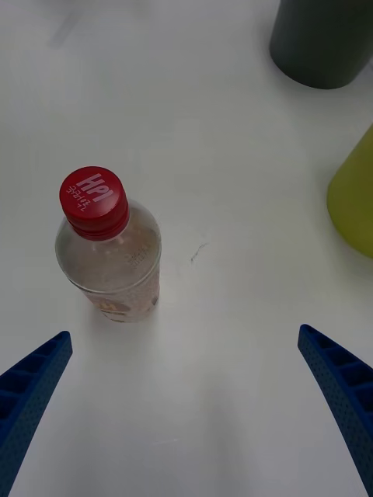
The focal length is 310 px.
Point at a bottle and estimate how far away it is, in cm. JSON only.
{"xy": [108, 247], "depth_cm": 16.5}
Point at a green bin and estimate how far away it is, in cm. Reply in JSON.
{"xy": [353, 197], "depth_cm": 35.4}
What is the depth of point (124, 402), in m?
0.294
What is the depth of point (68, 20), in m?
0.475
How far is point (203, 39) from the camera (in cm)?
49.4
